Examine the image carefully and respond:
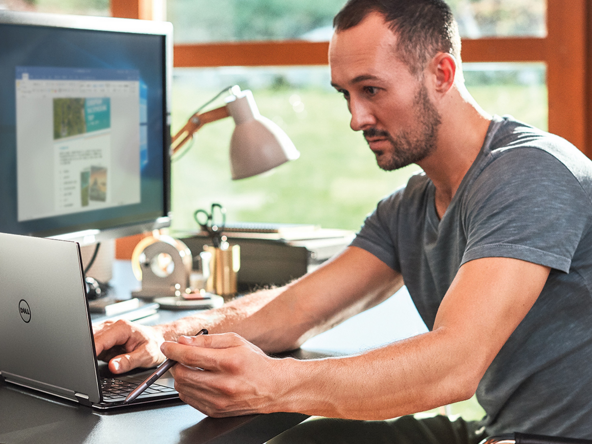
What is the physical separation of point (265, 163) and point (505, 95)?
964mm

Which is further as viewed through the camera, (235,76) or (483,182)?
(235,76)

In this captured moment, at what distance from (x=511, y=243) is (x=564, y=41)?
145 cm

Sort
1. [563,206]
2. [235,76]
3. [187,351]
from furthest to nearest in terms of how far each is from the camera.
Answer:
[235,76] → [563,206] → [187,351]

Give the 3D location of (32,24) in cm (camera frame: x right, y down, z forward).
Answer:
(-45, -34, 155)

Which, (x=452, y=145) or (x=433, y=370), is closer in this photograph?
(x=433, y=370)

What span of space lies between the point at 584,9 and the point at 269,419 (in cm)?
180

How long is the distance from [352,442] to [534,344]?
41 cm

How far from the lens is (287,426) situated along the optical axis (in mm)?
1184

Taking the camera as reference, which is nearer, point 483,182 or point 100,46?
point 483,182

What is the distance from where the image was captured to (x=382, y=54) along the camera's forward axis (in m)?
1.46

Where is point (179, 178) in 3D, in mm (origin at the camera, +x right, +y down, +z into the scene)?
(-373, -139, 2930)

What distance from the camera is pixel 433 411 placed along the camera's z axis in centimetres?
268

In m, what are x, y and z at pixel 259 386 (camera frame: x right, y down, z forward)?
(-0.04, 0.19, 1.08)

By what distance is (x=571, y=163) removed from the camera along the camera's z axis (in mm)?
1357

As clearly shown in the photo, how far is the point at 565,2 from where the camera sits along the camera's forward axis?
2507mm

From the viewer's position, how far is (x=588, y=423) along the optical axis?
1.41 meters

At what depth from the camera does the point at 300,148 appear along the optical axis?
284 cm

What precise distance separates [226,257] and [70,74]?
1.81 ft

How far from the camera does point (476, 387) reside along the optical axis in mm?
1255

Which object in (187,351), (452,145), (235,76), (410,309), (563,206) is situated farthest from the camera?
(235,76)

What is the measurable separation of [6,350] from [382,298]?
757 millimetres

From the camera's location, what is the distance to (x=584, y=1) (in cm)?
250
